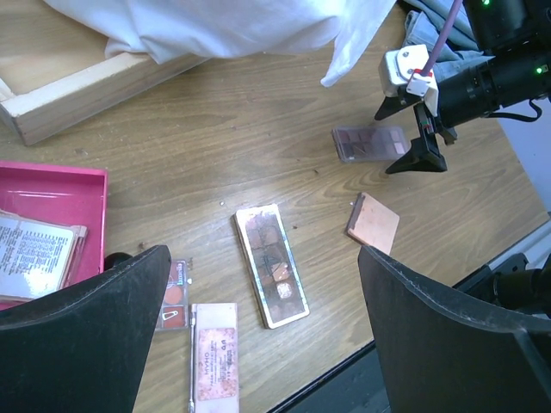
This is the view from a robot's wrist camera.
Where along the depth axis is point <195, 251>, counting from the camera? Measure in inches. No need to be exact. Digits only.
14
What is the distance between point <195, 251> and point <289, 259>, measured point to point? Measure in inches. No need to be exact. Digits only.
4
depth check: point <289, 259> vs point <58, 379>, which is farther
point <289, 259>
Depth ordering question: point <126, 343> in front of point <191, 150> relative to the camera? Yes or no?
yes
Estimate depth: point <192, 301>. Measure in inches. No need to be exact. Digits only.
13
